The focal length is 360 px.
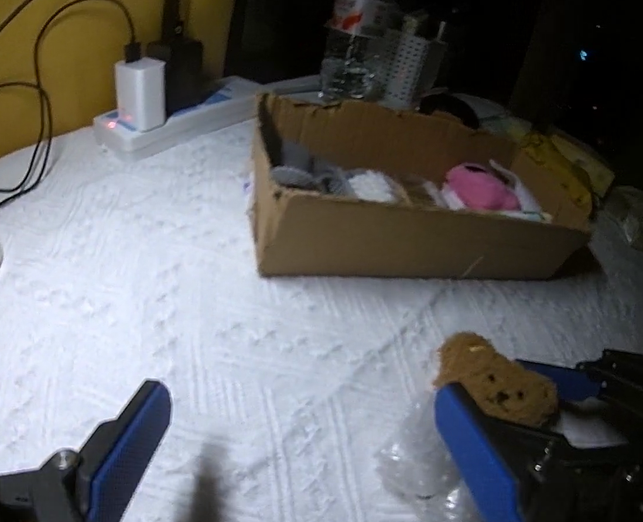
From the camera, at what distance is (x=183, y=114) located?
0.951 ft

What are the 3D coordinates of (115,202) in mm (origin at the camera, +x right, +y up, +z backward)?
(-147, 45, -225)

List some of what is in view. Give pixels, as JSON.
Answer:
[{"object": "water bottle", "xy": [358, 23]}]

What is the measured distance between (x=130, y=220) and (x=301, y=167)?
12.4 centimetres

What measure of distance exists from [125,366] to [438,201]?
23.0 cm

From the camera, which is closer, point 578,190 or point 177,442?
point 177,442

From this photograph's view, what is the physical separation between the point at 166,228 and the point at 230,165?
0.09 m

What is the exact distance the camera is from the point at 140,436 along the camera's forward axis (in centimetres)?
8.0

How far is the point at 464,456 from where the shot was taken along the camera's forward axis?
0.09m

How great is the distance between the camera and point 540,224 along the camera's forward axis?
0.671ft

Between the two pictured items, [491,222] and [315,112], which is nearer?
[491,222]

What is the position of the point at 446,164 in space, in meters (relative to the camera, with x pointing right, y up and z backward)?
(0.116, 0.091, -0.310)

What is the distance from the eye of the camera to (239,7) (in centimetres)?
37.6

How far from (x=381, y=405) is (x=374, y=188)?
14.4 centimetres

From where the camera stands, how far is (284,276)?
212 mm

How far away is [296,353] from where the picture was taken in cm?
17.8

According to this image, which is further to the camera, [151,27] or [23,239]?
[151,27]

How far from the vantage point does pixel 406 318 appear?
211mm
